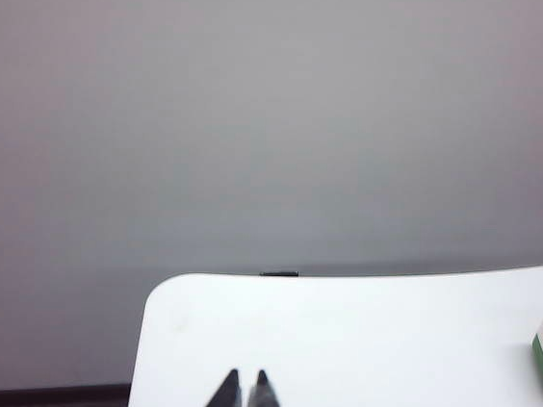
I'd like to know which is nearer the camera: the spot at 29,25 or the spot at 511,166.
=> the spot at 29,25
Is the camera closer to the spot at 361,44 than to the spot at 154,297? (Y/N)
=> N
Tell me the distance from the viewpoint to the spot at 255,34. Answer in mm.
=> ~651 mm
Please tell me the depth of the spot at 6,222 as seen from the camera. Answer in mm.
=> ~786 mm
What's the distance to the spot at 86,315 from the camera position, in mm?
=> ~933 mm
